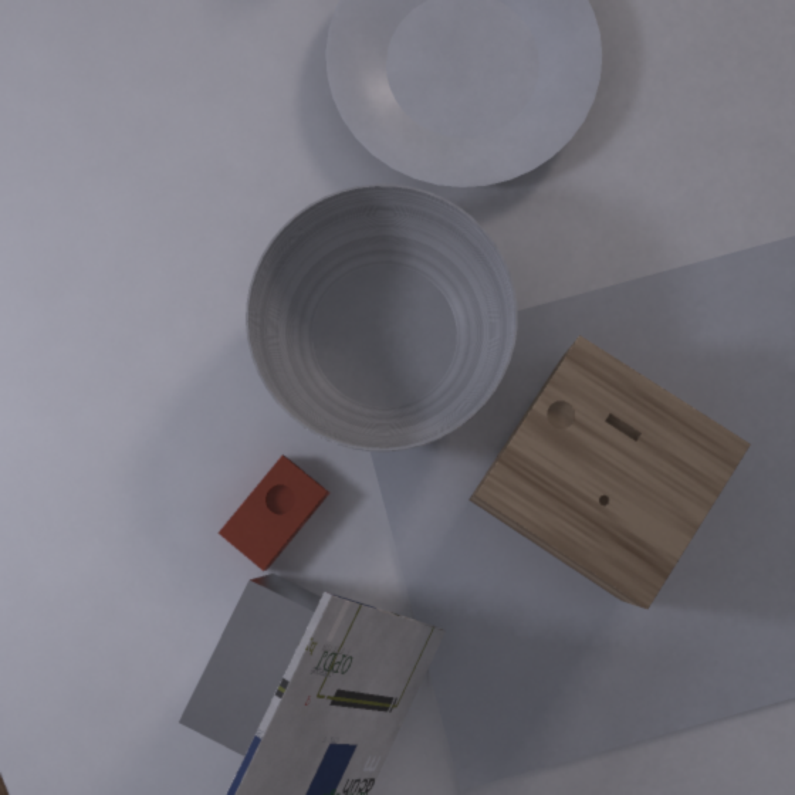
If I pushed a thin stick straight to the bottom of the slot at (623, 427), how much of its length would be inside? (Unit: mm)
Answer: About 5 mm
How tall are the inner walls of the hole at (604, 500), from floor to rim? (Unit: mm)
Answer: About 4 mm
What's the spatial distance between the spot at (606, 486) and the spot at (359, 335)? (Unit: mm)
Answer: About 188 mm
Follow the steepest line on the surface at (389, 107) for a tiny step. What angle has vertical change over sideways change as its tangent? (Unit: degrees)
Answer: About 23°
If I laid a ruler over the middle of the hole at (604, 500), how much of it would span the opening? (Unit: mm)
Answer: About 6 mm
